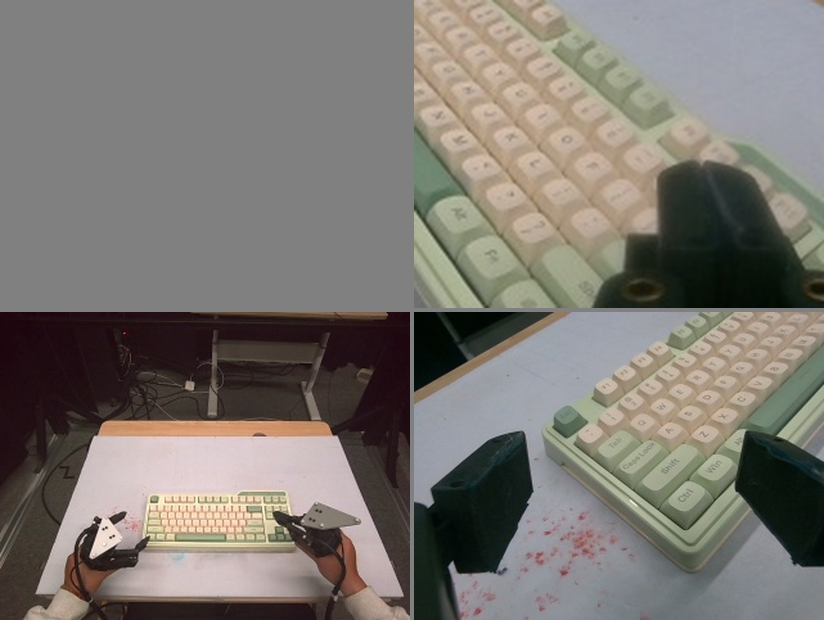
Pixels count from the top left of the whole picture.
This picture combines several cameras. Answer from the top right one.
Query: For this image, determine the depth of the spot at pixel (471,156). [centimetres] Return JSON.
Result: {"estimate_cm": 22.3}
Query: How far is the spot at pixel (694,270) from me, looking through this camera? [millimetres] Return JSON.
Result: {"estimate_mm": 76}
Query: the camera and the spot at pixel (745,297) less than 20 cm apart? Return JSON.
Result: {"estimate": true}
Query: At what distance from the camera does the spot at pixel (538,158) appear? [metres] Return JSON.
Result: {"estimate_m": 0.222}
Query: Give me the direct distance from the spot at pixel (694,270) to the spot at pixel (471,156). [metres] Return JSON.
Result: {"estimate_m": 0.164}
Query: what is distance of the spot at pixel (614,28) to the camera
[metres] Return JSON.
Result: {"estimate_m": 0.375}
